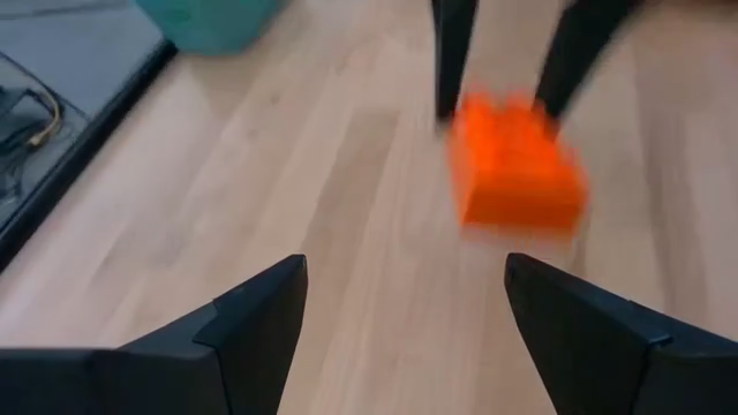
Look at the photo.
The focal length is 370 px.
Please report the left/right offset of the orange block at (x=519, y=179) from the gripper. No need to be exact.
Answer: Right 3 centimetres.
